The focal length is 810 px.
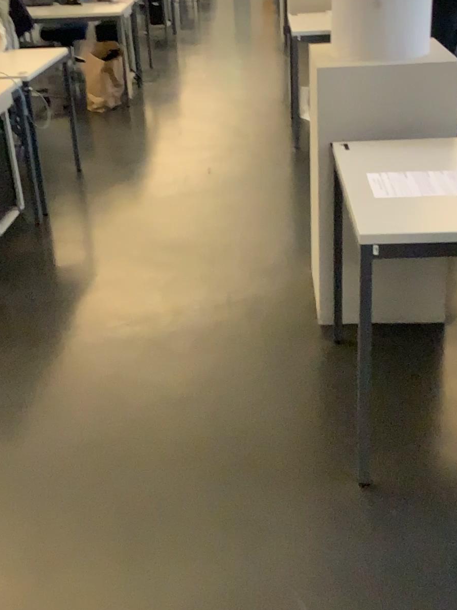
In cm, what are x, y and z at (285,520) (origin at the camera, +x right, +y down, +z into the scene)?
(15, 55, 215)

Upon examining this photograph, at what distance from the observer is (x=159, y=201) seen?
4388mm

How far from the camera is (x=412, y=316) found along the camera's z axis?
293 centimetres

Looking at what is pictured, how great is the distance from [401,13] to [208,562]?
69.7 inches

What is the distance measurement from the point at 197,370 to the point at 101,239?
1.33 metres

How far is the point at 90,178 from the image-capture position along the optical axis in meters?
4.79

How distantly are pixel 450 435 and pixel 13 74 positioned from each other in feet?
8.53

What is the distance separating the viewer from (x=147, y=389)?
2.74 meters

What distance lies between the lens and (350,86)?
2.64 m

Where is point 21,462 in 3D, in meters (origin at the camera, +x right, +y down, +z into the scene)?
(-0.60, 0.45, 2.41)

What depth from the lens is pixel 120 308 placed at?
327 centimetres

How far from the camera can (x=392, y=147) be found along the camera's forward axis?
2.51m

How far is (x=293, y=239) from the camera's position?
3.81m

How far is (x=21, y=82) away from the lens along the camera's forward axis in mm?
3778

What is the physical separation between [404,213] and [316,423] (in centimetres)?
77

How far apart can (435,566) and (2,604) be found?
1009mm

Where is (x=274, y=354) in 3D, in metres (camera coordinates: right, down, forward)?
(0.16, 0.17, 2.89)
